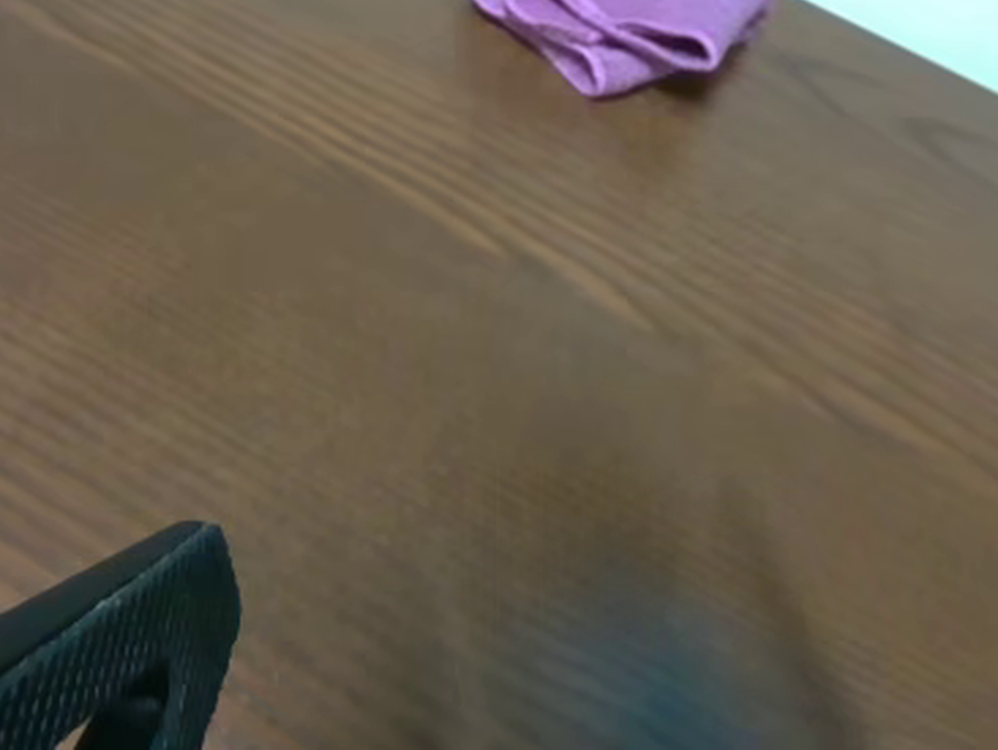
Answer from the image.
Query: Measure how far the cloth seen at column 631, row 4 is from the gripper's fingertips. Round it. Use a full sentence.
Result: From the end effector fingertips to the cloth it is 0.37 metres.
